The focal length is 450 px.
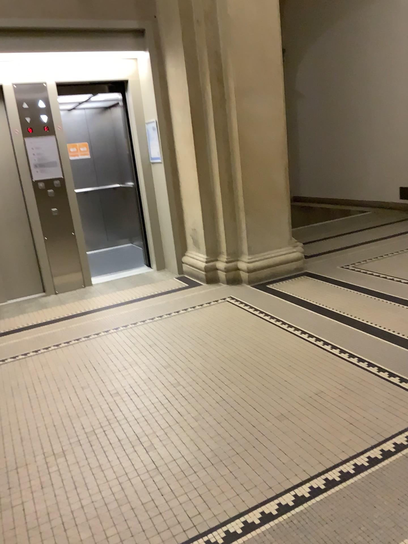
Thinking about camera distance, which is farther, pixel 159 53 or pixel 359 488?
pixel 159 53

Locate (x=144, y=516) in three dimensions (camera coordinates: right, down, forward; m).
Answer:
(-0.23, 0.98, 1.77)

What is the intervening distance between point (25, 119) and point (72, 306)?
198 cm

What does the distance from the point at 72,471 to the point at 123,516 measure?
16.8 inches

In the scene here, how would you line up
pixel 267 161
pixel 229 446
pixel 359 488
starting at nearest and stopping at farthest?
pixel 359 488
pixel 229 446
pixel 267 161

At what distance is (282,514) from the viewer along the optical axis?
67.7 inches

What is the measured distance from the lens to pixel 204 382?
2.78 metres

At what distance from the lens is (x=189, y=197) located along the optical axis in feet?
15.9

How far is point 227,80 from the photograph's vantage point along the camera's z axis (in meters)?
4.24

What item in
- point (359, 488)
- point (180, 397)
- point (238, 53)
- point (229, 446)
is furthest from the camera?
point (238, 53)

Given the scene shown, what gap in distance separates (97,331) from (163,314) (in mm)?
583

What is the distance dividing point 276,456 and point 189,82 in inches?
143

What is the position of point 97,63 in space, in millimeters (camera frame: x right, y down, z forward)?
(-1112, -2137, 4777)

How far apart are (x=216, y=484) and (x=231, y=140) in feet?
10.7

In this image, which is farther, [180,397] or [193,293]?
[193,293]

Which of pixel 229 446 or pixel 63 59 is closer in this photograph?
pixel 229 446

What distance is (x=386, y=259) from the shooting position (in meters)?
4.77

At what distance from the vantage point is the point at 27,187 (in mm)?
4781

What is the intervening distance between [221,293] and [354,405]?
2.14 metres

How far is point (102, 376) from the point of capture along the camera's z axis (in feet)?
9.85

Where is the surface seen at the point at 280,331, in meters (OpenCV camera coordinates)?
(0.58, 0.49, 3.38)

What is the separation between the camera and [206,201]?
4.75 meters

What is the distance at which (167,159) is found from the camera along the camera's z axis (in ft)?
16.3
